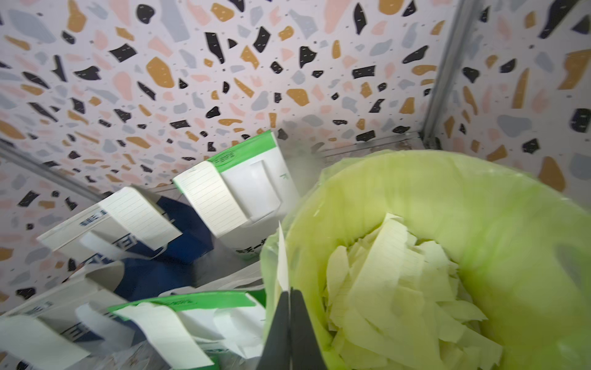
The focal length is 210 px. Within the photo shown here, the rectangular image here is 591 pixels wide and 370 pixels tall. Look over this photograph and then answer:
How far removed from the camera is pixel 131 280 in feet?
1.239

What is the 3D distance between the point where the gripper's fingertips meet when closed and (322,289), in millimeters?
233

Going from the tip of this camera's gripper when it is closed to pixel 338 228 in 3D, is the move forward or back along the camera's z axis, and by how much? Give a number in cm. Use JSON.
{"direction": "forward", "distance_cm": 20.4}

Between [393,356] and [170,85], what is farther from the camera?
[170,85]

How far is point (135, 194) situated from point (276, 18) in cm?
40.9

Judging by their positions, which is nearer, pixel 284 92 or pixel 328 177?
pixel 328 177

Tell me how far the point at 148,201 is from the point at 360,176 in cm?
39.5

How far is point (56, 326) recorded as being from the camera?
0.342 m

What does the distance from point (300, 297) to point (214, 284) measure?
23.3 centimetres

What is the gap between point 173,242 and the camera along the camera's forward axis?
0.469 metres

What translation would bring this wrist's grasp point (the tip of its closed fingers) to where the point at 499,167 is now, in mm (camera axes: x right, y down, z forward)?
(193, -64, 96)

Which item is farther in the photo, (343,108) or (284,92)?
(343,108)

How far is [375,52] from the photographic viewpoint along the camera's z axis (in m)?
0.440

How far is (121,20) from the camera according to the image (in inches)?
15.38

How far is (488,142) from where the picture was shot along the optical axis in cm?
40.1

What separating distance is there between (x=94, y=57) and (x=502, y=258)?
76.6cm

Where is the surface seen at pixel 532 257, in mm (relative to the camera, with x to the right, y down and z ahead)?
(238, 68, 203)

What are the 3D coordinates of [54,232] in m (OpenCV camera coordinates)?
(-0.437, 0.084, 0.380)

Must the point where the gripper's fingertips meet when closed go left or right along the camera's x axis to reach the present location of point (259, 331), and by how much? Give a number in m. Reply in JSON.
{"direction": "left", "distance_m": 0.044}

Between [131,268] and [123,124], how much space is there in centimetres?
38.5

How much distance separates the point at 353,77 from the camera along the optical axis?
48.5cm

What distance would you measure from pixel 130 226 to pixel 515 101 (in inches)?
28.17

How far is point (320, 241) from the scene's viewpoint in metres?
0.274

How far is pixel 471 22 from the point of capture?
1.232 ft

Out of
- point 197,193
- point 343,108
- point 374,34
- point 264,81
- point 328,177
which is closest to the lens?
point 328,177

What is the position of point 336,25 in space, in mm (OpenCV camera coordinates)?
(88, -287, 403)

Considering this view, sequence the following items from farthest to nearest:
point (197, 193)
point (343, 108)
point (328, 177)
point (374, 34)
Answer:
point (343, 108) > point (374, 34) > point (197, 193) > point (328, 177)
